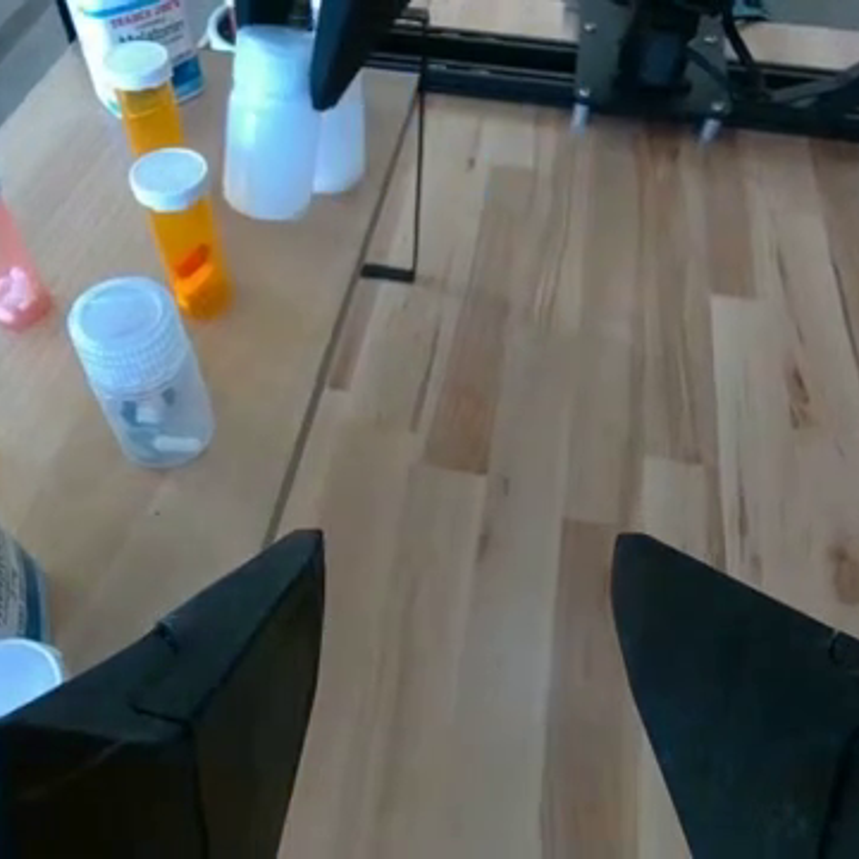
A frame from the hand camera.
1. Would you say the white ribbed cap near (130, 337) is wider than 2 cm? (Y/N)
Y
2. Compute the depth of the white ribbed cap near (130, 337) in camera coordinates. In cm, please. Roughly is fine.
23 cm
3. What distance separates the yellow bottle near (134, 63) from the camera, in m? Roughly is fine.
0.31 m
